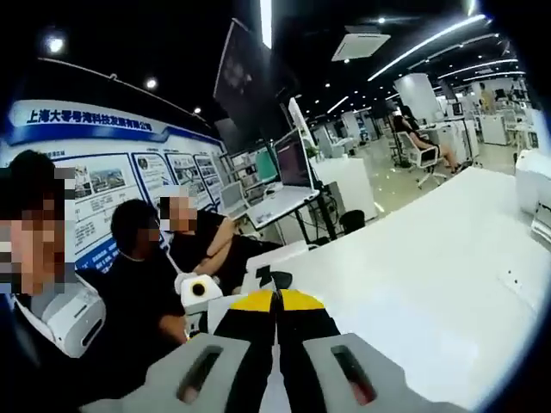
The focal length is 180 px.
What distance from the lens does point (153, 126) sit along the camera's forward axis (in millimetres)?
2073

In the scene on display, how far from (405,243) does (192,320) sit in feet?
1.68

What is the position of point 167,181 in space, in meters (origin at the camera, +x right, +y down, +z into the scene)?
(-1.472, -0.365, 2.125)

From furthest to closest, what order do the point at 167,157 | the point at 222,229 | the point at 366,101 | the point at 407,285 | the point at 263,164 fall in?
the point at 366,101 > the point at 167,157 > the point at 263,164 > the point at 222,229 > the point at 407,285

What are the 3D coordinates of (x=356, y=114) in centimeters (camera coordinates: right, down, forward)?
(239.9, -279.5, 447.8)

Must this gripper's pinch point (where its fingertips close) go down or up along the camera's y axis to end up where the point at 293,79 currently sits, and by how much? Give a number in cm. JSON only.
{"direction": "up", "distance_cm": 44.3}

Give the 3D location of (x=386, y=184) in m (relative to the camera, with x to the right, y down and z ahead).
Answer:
(2.125, -0.466, 2.988)

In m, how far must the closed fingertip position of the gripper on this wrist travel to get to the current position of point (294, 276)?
0.38

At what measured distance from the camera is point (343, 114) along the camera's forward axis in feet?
14.88

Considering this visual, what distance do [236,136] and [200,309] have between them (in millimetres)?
1476

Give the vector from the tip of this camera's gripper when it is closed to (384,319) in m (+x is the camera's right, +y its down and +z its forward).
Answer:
(0.182, 0.143, 0.108)

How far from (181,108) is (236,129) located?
2.25 metres

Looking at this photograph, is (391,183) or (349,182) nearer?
(349,182)

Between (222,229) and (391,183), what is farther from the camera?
(391,183)

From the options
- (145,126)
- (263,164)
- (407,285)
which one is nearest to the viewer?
(407,285)

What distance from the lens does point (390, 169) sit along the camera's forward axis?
372.9cm

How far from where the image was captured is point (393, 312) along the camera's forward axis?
0.24 metres

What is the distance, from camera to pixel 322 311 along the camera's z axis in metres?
0.08

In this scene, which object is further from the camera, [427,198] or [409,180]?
[409,180]

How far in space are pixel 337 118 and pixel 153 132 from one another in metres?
4.65

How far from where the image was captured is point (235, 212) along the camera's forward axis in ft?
8.85

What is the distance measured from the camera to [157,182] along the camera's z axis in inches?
74.87

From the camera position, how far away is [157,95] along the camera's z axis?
195.5 cm

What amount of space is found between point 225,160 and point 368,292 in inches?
221.49

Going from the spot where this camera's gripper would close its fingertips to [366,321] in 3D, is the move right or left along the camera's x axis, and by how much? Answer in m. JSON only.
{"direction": "right", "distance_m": 0.153}

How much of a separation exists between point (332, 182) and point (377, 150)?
4116mm

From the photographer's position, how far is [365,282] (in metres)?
0.34
